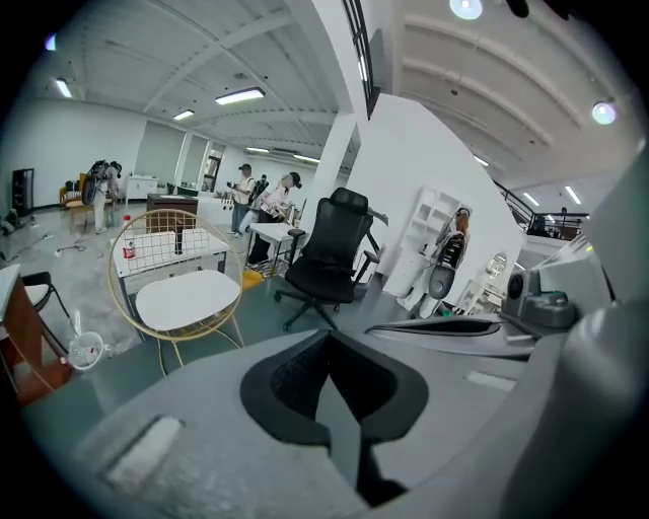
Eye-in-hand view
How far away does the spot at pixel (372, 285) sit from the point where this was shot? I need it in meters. 2.340 meters
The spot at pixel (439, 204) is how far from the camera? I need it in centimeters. 218.3 centimeters
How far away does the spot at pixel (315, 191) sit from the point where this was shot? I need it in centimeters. 202.7 centimeters
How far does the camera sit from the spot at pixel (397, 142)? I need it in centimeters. 227.5 centimeters
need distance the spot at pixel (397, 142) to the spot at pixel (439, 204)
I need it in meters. 1.357 meters
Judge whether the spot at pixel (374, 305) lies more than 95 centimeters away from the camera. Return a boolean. true
